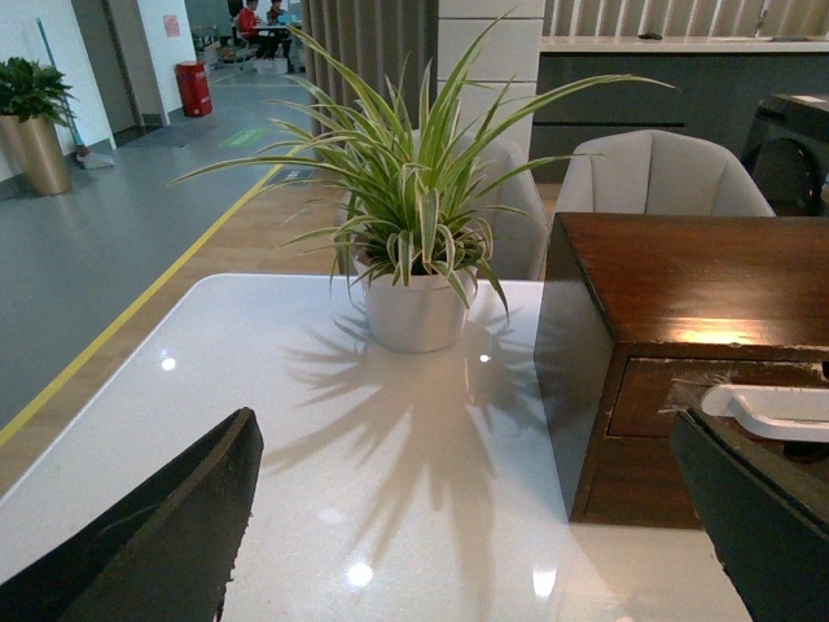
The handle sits 0.363 m from the gripper's fingertips.
